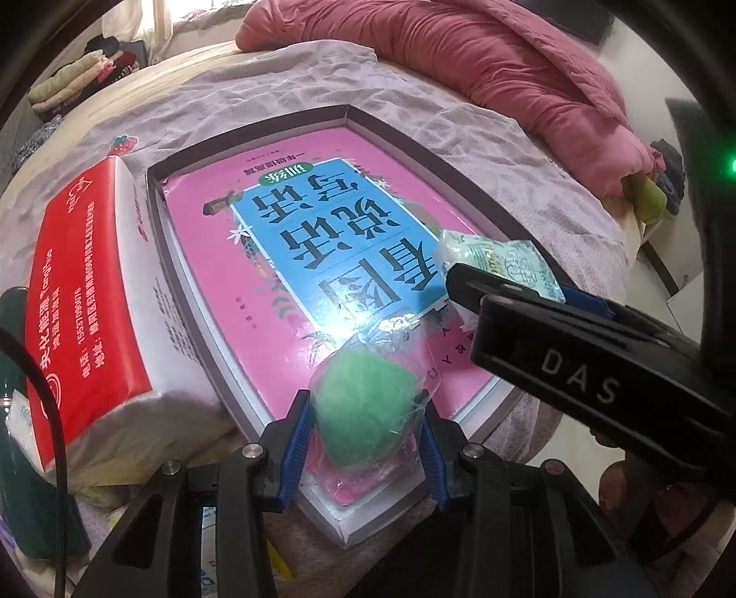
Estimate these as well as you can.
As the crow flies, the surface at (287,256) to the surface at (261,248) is 20 mm.
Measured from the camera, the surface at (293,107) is 291 mm away.
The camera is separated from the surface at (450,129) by 286 mm.
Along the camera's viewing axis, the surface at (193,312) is 149 mm out.
